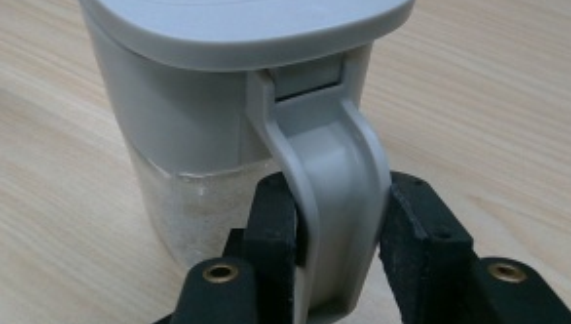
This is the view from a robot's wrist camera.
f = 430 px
What's the distance to the surface at (410, 309) from the camera position (cm)? Answer in a sentence. -> The depth of the surface at (410, 309) is 7.9 centimetres.
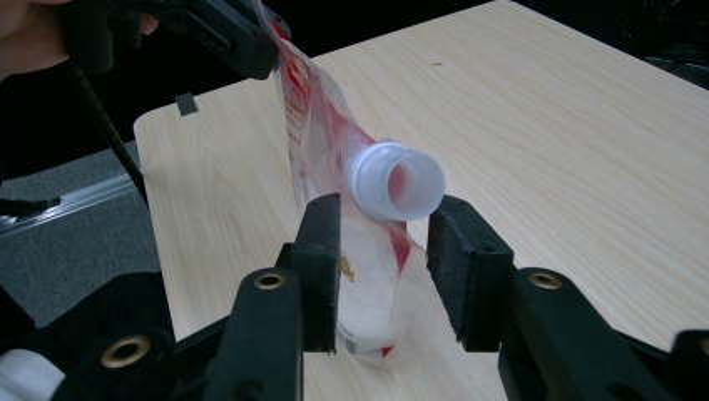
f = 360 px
What's the distance to the surface at (97, 316) from the camera position (cm)? Answer in a sentence. -> The depth of the surface at (97, 316) is 36.1 centimetres.
